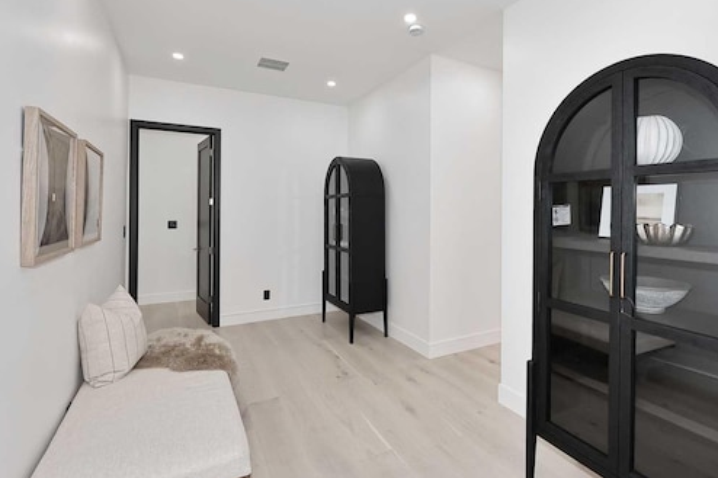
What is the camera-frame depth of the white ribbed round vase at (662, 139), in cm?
144.2
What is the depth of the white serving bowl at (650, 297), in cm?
143.3
